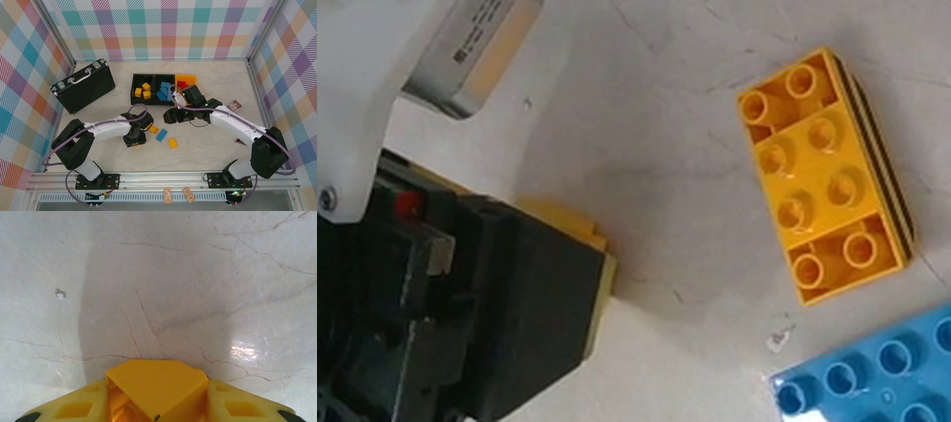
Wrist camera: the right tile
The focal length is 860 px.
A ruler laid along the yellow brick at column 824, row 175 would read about 62 millimeters.
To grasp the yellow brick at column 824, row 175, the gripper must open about 34 millimeters.
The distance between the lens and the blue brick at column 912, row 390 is 213 millimeters.
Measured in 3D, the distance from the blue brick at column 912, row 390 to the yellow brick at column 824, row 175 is 59 millimeters.
